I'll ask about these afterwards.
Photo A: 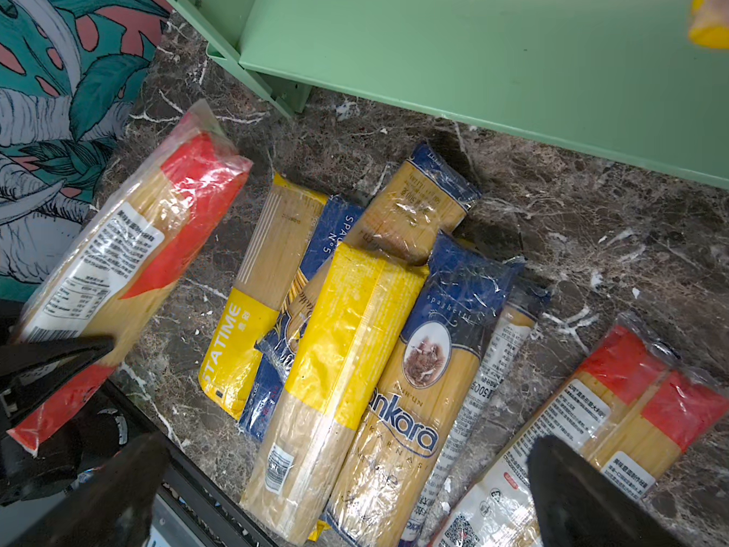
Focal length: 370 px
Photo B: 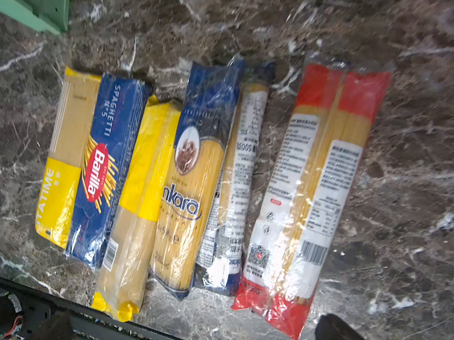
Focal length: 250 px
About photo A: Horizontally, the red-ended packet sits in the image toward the left.
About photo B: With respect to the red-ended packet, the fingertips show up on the left side of the frame.
